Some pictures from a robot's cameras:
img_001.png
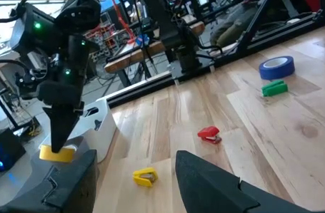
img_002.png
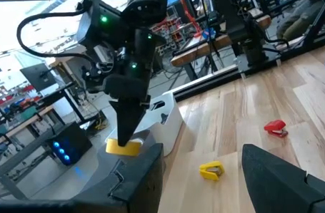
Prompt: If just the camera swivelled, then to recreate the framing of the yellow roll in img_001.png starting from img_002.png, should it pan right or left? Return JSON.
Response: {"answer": "right"}

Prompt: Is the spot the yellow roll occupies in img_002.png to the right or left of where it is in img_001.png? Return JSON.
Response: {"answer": "right"}

